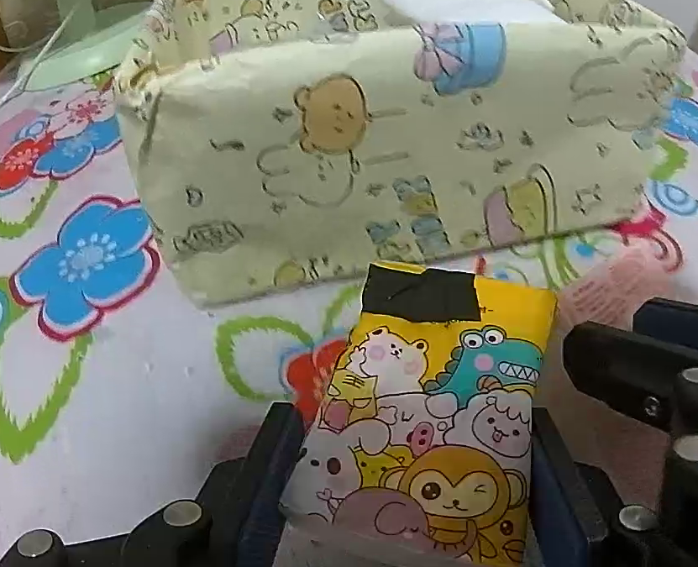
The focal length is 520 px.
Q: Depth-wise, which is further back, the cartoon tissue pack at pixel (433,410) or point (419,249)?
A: Point (419,249).
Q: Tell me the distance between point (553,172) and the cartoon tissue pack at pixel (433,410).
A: 11.4 centimetres.
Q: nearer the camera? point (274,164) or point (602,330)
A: Point (602,330).
